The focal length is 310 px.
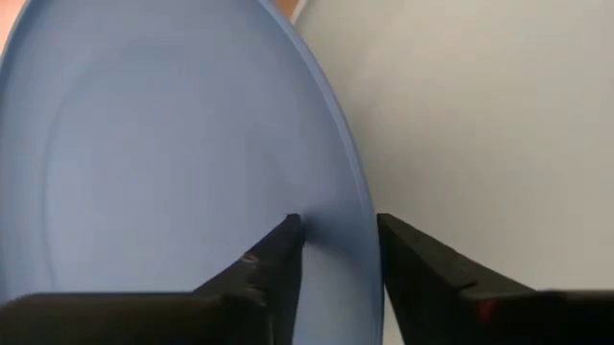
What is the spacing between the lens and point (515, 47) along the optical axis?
12.4 centimetres

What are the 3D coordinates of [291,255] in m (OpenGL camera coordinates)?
(-0.005, -0.020, -0.079)

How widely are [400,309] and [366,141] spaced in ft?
0.256

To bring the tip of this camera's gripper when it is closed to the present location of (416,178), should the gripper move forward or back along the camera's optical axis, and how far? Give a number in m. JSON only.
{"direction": "forward", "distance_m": 0.028}

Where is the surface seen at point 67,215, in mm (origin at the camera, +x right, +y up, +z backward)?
(-129, -21, -164)

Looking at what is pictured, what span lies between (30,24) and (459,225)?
0.222 meters

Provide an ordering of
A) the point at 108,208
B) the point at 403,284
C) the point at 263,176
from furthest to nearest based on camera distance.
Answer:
the point at 108,208 → the point at 263,176 → the point at 403,284

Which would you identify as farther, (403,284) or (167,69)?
(167,69)

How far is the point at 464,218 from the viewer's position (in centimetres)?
13.3

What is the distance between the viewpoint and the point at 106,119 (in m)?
0.145

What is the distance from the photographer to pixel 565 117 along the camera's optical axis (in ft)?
0.396

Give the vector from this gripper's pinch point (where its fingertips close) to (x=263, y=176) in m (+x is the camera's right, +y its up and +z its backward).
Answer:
(-0.027, 0.019, -0.006)

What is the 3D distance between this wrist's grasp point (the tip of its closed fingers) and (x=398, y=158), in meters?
0.049

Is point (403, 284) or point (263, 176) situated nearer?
point (403, 284)

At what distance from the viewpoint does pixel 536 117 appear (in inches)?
4.86

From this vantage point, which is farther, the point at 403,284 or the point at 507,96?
the point at 507,96

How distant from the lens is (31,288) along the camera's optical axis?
0.174 metres

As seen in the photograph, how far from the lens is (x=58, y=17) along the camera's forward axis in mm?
143

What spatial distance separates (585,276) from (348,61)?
13.2 cm

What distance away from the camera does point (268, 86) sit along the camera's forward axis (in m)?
0.106

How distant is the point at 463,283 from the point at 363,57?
0.109m

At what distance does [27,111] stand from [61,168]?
3.5 cm

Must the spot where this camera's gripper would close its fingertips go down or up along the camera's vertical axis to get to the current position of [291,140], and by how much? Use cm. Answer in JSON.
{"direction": "up", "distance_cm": 3.1}

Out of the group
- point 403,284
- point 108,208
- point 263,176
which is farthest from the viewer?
point 108,208

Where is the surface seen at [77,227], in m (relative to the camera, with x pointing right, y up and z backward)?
(-0.123, -0.027, -0.162)

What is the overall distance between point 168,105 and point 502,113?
0.454 feet

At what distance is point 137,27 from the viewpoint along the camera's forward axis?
4.99 inches
